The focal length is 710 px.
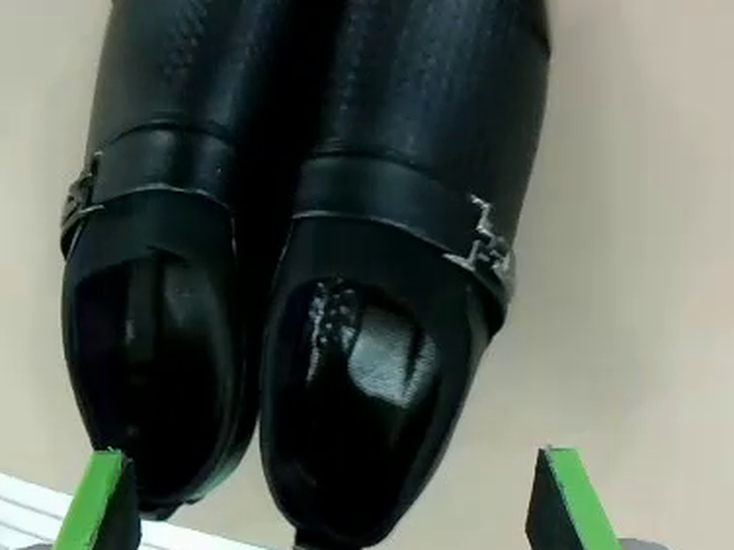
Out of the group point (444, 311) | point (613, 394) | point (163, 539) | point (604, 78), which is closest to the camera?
point (444, 311)

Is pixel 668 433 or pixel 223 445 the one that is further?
pixel 668 433

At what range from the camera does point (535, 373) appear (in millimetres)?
310

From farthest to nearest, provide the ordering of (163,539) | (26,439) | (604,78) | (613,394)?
(163,539) → (26,439) → (613,394) → (604,78)

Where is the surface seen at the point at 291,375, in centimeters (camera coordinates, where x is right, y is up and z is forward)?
(-2.2, -3.0, 20.7)

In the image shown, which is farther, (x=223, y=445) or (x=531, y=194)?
(x=531, y=194)

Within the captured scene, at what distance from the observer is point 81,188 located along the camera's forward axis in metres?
0.229

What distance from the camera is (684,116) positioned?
0.273 meters

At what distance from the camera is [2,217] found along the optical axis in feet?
1.015

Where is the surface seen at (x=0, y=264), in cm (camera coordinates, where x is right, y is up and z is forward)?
(-18.0, 0.6, 31.6)

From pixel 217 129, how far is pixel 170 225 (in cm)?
3.3

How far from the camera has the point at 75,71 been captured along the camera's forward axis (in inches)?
11.31

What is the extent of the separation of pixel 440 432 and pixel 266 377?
61mm

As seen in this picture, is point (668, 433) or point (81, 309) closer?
point (81, 309)

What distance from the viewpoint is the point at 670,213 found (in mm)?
285

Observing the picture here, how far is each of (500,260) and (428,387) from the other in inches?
1.82

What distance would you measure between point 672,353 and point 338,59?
0.200 m

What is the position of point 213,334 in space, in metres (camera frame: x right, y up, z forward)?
(-0.047, -0.018, 0.212)

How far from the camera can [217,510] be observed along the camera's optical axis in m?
0.343

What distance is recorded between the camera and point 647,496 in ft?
1.061

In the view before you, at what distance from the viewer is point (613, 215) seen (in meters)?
0.287

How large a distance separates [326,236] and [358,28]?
7.2 centimetres

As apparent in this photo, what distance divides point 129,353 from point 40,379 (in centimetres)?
14.9
